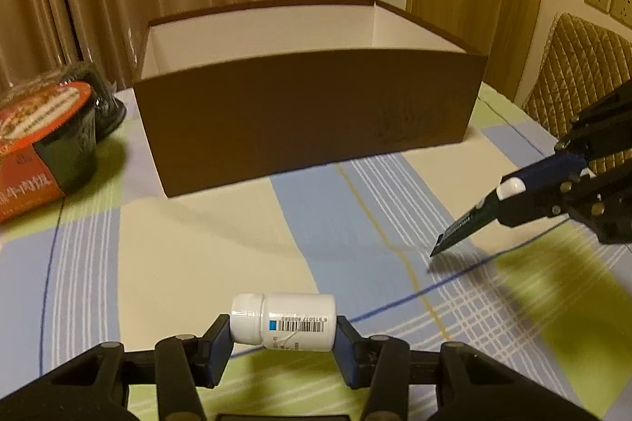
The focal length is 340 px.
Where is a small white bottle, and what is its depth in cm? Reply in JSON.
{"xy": [273, 320], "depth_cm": 14.1}
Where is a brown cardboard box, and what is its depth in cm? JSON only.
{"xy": [248, 90], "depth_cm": 24.6}
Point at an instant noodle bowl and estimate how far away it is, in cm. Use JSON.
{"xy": [29, 155], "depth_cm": 23.5}
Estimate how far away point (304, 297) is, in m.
0.148
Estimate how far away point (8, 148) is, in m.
0.222
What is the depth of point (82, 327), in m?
0.218
